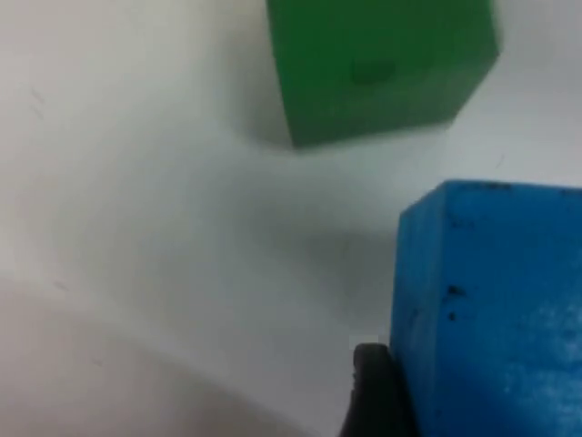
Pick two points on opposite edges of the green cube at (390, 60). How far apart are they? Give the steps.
True size ~ 4.8 cm
Edges: (279, 73), (499, 49)
Size in pixels = sqrt((499 - 279)**2 + (73 - 49)**2) = 221 px
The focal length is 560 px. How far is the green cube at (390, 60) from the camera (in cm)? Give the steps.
Depth = focal length * true size / size in pixels = 560 * 4.8 / 221 = 12.2 cm
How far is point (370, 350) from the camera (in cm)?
11.1
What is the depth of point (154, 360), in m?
0.17
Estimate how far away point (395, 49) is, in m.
0.12
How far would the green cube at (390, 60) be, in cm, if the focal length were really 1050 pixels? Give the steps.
Depth = focal length * true size / size in pixels = 1050 * 4.8 / 221 = 22.8 cm
